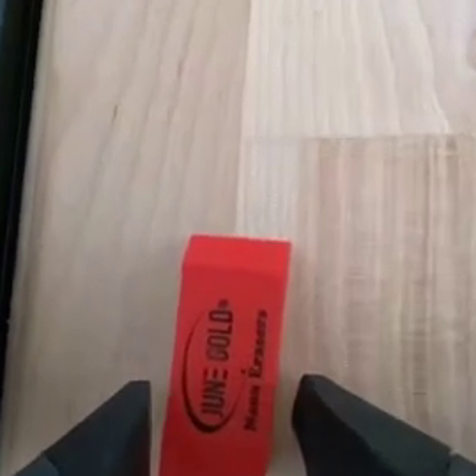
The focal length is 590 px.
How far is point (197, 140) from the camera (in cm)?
10.2
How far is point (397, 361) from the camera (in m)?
0.093
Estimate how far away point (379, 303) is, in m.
0.094
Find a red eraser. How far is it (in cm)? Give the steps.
Location: (227, 370)
Endpoints: (172, 362), (279, 374)
Size in the image = √((279 − 172)² + (374 − 362)²) = 108 px
Real size ≈ 1.7 cm
Depth = focal length × real size / size in the image = 590 × 1.7 / 108 = 9.3 cm
